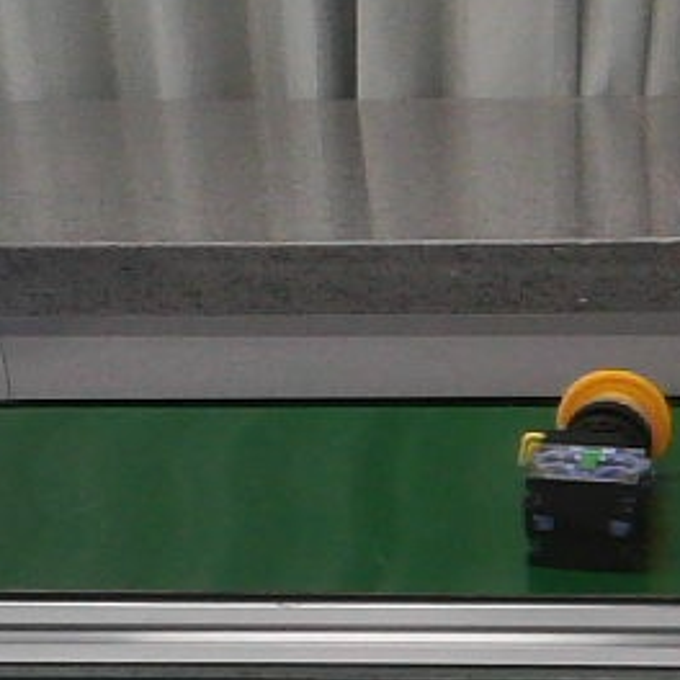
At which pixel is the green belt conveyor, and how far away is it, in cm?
(379, 537), 39.1 cm
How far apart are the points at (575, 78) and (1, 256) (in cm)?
71.2
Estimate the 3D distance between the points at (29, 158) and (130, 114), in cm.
11.6
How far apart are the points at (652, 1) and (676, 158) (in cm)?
14.5
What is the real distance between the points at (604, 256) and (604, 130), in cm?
64.8
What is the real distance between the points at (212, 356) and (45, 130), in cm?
72.2
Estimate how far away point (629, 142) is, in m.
1.238
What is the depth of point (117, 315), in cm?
68.4
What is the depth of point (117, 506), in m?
0.414
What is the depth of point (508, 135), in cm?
124.4
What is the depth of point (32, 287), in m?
0.665
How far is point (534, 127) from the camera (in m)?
1.233
